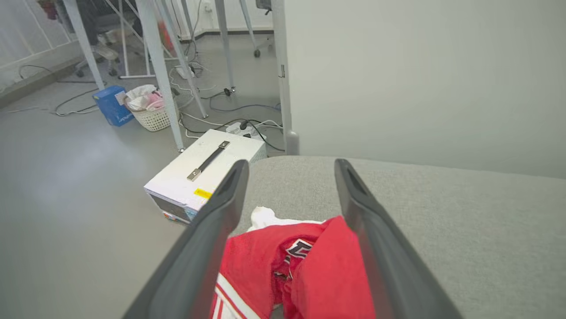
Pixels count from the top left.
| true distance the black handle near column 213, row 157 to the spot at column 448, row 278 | 67.7 centimetres. |
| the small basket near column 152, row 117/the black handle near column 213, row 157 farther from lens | The small basket. |
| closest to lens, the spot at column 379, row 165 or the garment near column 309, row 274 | The garment near column 309, row 274. |
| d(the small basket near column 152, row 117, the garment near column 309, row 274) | 124.1 centimetres. |
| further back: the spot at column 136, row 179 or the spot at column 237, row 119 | The spot at column 237, row 119. |
